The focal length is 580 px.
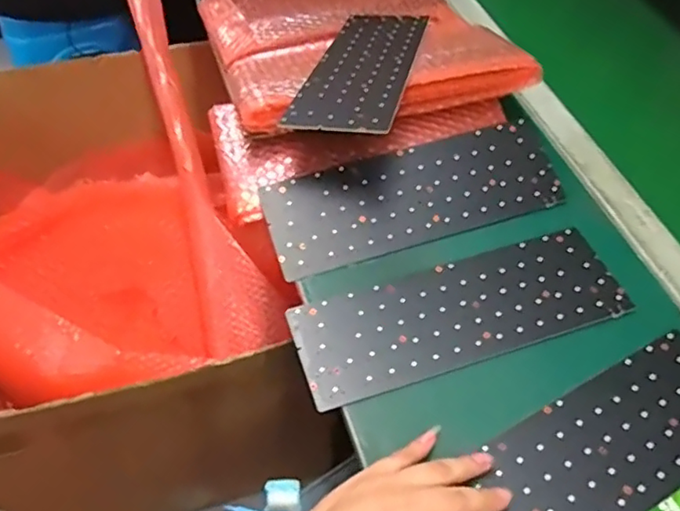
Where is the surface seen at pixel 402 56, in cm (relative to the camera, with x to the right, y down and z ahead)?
(6.2, -19.6, 58.0)

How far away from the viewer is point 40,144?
100.4 cm

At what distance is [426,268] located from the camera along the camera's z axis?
519 millimetres

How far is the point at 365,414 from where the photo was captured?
1.453 feet

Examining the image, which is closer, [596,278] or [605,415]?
[605,415]

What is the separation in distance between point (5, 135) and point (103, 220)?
0.235 m

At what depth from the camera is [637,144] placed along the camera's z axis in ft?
3.652

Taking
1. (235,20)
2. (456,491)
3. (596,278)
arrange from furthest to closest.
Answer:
1. (235,20)
2. (596,278)
3. (456,491)

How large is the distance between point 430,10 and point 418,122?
0.685 ft

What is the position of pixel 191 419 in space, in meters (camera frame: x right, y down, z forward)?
(-0.203, 0.224, 0.789)

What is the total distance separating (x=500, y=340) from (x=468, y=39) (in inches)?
12.85

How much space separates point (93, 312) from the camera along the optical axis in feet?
2.693

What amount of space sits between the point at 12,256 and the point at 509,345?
2.347 ft

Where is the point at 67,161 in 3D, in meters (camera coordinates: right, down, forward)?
(-0.498, -0.172, 1.053)

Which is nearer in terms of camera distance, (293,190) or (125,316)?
(293,190)

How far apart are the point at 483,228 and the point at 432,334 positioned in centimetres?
12.3

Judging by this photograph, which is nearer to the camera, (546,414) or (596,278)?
(546,414)

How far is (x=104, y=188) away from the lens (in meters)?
0.959

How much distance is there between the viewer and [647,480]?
1.370 feet

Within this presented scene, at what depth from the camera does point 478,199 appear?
55.5 cm

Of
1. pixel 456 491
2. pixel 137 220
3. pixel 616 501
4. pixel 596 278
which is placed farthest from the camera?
pixel 137 220

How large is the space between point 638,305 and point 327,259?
0.267 metres

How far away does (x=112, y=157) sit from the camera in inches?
42.93
